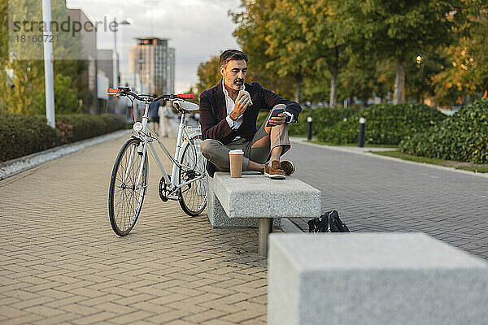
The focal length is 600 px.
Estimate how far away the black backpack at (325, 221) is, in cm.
520.3
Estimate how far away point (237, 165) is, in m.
5.14
